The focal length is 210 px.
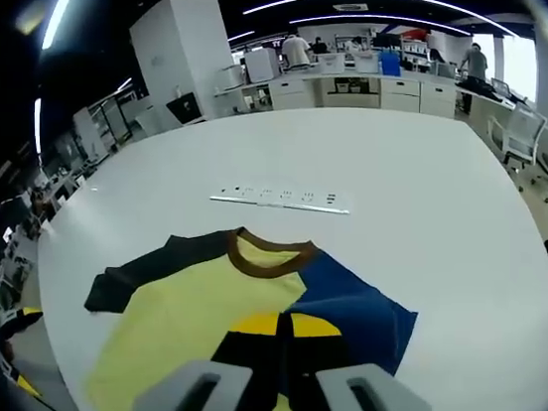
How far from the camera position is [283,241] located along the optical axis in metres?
0.314

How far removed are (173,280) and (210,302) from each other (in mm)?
85

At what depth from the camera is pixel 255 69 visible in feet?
6.486

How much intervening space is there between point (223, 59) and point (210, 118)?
41.43 inches

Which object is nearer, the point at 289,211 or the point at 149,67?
the point at 289,211

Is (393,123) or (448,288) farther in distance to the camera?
(393,123)

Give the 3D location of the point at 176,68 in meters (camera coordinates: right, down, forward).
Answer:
(-1.314, -1.841, 2.132)

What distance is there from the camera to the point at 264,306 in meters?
0.233

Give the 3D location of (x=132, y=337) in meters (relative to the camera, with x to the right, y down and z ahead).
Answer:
(-0.223, 0.200, 0.220)

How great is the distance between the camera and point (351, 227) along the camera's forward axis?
0.303m

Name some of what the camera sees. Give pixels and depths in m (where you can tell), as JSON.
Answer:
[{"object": "blue sleeve", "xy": [353, 309]}, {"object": "collar", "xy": [267, 254], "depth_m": 0.294}, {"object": "long white strip", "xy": [279, 200], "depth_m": 0.393}]

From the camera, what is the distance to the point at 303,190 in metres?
0.399

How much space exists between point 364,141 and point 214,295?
50.4 cm

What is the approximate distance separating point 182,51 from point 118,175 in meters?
2.143

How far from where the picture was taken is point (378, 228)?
288 millimetres

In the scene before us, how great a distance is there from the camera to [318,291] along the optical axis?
9.17 inches

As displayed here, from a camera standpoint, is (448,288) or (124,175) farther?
(124,175)

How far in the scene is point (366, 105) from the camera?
3.382 metres
